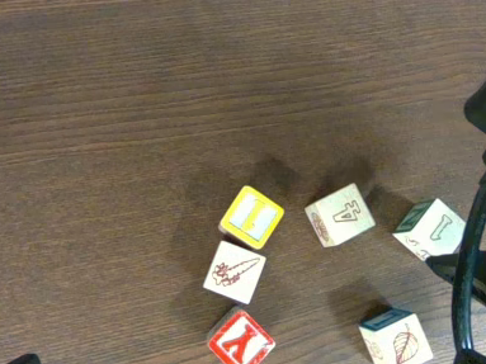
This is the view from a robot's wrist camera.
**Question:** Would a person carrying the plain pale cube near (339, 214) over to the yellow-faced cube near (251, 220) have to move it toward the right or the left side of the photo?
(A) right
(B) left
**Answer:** (B) left

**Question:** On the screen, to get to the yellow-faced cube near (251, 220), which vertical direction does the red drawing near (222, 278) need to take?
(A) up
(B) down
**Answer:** (A) up

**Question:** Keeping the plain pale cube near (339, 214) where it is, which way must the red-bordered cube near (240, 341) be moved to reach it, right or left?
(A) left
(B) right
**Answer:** (B) right

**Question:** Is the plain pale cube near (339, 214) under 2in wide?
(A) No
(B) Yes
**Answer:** (B) Yes

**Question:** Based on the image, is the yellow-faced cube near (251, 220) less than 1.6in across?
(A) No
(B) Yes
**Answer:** (B) Yes

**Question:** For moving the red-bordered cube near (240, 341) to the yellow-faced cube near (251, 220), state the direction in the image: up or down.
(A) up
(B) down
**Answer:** (A) up

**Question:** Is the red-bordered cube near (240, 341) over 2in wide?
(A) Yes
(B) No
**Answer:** (B) No

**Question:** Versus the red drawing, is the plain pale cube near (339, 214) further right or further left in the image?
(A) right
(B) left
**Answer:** (A) right

